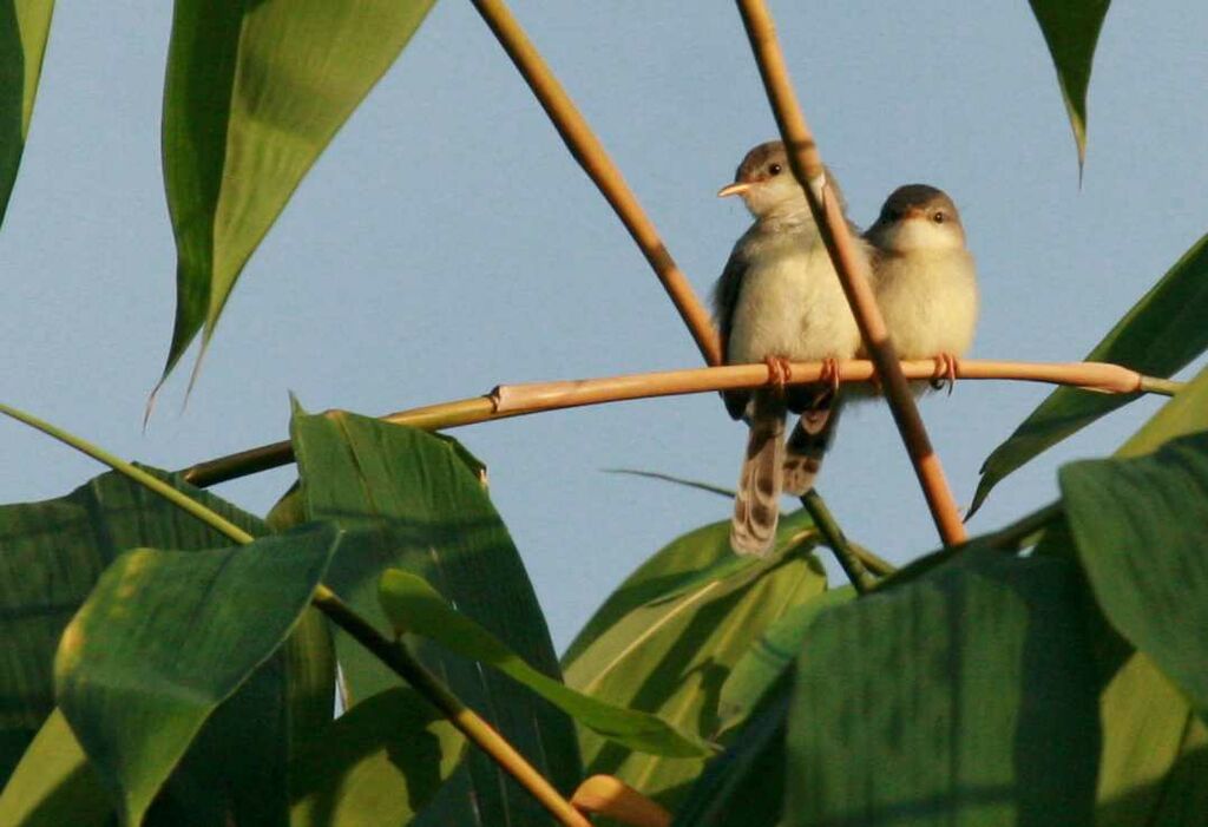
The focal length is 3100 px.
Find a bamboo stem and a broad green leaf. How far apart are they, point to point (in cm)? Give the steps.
Bamboo stem: pixel (675, 388), depth ≈ 88.0 cm
Broad green leaf: pixel (487, 651), depth ≈ 76.1 cm
Gap in the image plane ≈ 8.2 cm
Depth gap = 88.0 - 76.1 = 11.9 cm
Straight-line distance = sqrt(gap in the image plane^2 + depth gap^2) = sqrt(8.2^2 + 11.9^2) = 14.5 cm
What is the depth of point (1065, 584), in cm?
72.3
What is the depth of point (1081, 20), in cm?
81.4
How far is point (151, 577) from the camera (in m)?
0.753
